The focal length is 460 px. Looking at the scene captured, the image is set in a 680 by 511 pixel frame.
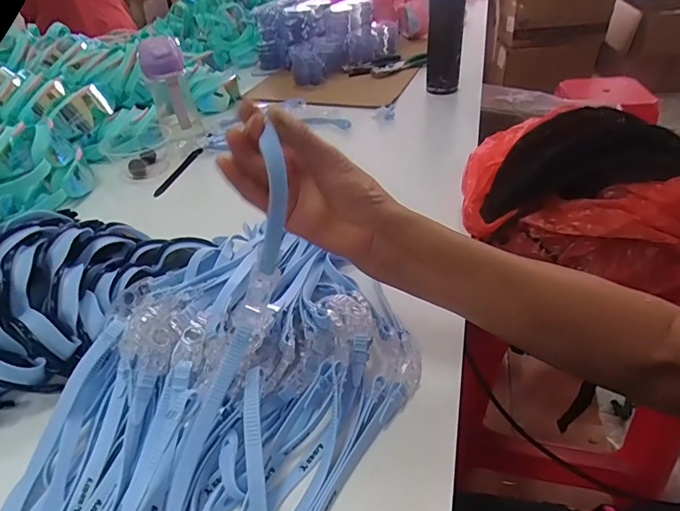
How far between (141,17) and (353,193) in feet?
7.675

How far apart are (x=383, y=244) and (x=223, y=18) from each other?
46.04 inches

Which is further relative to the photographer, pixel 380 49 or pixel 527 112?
pixel 527 112

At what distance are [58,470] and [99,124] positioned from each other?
0.662 metres

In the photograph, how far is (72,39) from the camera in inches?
37.09

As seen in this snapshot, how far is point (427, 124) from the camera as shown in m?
0.891

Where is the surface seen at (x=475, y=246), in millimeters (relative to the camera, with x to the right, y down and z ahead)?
(107, -7, 360)

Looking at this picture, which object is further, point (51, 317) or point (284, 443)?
point (51, 317)

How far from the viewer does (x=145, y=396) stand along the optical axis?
358 millimetres

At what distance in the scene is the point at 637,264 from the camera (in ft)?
1.478

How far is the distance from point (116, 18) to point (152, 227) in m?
1.345

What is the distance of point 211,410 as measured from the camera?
345 millimetres

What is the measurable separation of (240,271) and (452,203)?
70.4 centimetres

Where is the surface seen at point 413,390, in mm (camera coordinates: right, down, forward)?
(63, 116, 391)

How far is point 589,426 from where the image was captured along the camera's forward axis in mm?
835

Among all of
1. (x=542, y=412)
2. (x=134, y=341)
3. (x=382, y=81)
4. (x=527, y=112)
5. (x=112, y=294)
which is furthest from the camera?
(x=527, y=112)

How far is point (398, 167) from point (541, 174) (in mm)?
486

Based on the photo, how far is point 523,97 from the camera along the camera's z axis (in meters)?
1.455

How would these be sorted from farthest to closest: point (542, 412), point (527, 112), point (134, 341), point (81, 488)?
point (527, 112)
point (542, 412)
point (134, 341)
point (81, 488)

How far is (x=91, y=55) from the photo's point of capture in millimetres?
910

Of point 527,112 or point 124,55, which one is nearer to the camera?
point 124,55

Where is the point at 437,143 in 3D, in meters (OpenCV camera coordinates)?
(0.193, -0.221, 0.907)

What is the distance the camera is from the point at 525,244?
1.543ft
